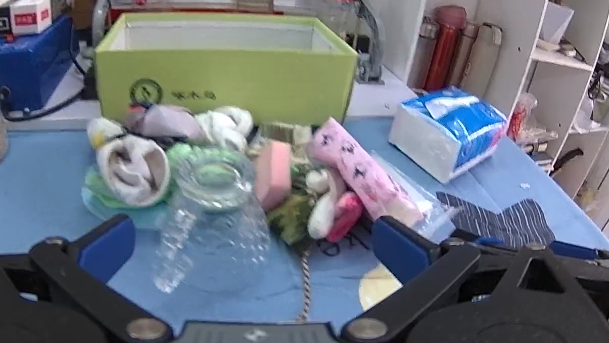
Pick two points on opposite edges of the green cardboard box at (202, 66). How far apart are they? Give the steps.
Real size ≈ 27.4 cm
Edge pixels: (95, 64), (355, 70)
Apparent size = √((355 − 95)² + (70 − 64)²) = 260 px
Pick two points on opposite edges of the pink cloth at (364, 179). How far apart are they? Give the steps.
Real size ≈ 2.7 cm
Edge pixels: (354, 190), (379, 165)
Apparent size = √((379 − 354)² + (190 − 165)²) = 35 px
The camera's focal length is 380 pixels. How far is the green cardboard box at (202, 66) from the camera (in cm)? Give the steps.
Depth = focal length × real size / apparent size = 380 × 27.4 / 260 = 40.0 cm
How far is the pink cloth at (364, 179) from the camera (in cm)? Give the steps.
Depth = focal length × real size / apparent size = 380 × 2.7 / 35 = 29.3 cm
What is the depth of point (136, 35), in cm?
49.0
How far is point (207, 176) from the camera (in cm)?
23.9
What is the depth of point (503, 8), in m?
0.679
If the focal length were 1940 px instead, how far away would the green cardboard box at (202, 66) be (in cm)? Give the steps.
Depth = focal length × real size / apparent size = 1940 × 27.4 / 260 = 204.4 cm
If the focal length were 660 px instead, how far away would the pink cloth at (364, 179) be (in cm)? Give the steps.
Depth = focal length × real size / apparent size = 660 × 2.7 / 35 = 50.9 cm
